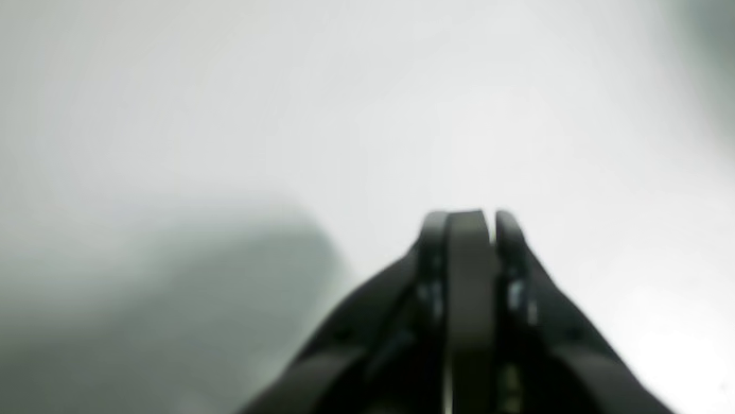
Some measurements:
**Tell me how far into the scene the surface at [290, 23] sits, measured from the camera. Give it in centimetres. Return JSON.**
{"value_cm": 17.6}

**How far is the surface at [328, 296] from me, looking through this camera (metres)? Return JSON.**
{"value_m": 0.161}

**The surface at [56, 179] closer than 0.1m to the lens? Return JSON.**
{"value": false}

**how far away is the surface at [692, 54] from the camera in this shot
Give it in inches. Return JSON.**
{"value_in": 6.7}

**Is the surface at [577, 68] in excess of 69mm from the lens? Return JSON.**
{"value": true}

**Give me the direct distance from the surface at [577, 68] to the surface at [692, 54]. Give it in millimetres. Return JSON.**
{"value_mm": 38}

